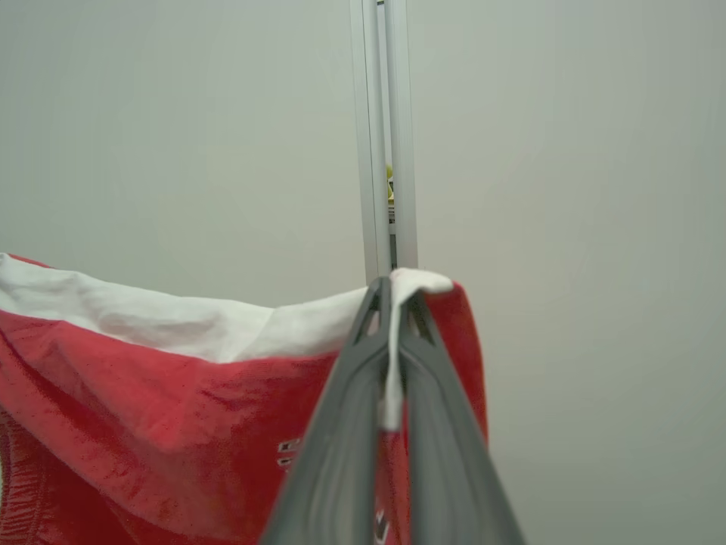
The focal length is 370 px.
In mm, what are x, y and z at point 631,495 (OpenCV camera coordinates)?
(365, 306, 464)

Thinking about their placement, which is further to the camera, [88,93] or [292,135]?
[88,93]

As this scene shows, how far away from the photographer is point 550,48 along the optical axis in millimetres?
446

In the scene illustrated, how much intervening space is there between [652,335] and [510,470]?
0.27 m

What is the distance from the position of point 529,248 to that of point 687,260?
0.19 metres

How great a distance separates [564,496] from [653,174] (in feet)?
1.49

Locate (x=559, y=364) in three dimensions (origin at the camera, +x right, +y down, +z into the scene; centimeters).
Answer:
(26.8, 12.5, 48.3)

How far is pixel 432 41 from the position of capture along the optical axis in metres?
0.50

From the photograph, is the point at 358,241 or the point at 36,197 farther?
the point at 36,197

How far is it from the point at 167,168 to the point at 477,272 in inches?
20.46

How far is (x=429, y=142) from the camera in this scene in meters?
0.51

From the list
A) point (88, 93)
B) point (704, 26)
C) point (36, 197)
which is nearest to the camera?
point (704, 26)

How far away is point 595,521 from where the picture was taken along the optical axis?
48.3 cm

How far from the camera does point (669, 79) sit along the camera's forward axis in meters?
0.40

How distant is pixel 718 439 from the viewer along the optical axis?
0.42 metres

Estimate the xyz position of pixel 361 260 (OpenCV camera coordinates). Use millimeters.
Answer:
(-2, -20, 561)

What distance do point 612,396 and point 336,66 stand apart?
59.6cm

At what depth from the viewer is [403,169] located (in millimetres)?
531

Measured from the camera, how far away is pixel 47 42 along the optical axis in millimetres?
658

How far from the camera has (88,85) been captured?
646 mm

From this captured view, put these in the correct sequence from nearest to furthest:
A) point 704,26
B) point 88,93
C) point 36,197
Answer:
point 704,26 → point 88,93 → point 36,197

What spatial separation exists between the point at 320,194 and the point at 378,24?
0.25 m

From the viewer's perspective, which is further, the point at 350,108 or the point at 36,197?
the point at 36,197
